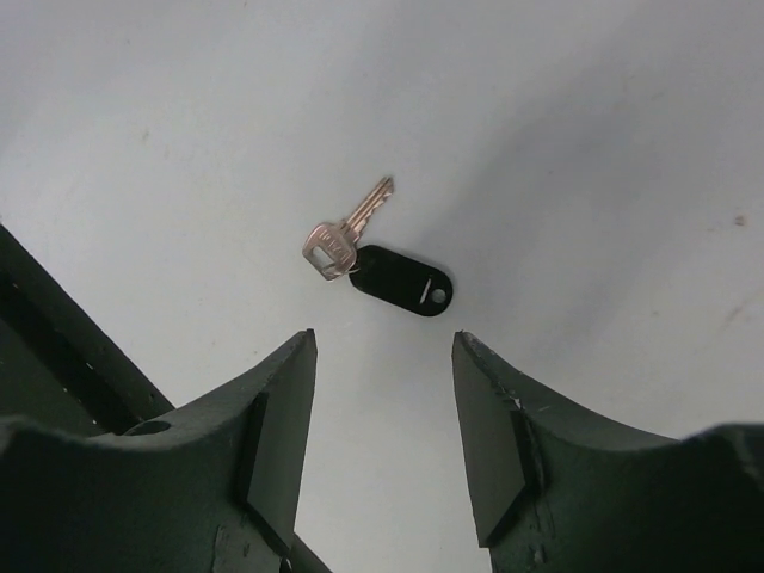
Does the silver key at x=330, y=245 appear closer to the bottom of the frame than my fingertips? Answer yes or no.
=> No.
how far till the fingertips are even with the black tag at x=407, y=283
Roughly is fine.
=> 5 cm.
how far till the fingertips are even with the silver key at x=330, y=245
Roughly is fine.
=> 7 cm.
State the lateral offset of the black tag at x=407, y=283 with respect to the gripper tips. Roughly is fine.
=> 1 cm to the right.
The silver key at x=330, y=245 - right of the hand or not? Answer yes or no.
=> No.
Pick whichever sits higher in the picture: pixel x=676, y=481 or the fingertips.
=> The fingertips.
